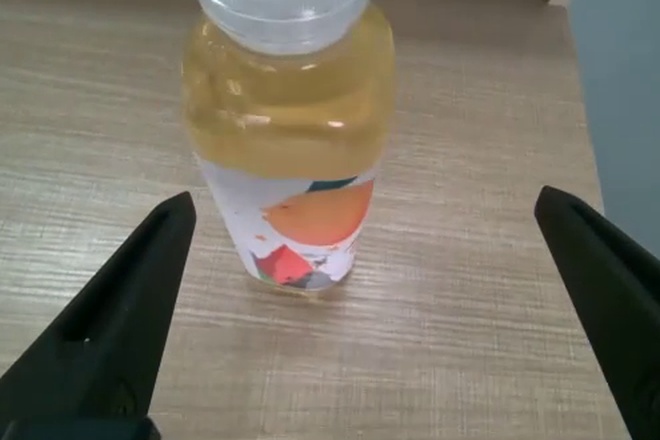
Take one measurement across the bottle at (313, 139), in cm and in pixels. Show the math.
Actual size ≈ 5.7 cm
Edge pixels: (191, 139), (383, 139)
Size in the image = 383 − 191 = 192 px
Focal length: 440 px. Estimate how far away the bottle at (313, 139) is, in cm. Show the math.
Distance from the camera = focal length × actual size / size in the image = 440 × 5.7 / 192 = 13.1 cm
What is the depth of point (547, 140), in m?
0.31
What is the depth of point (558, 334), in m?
0.26
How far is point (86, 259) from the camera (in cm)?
25.2
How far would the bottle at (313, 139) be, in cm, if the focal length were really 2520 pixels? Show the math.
Distance from the camera = focal length × actual size / size in the image = 2520 × 5.7 / 192 = 74.8 cm
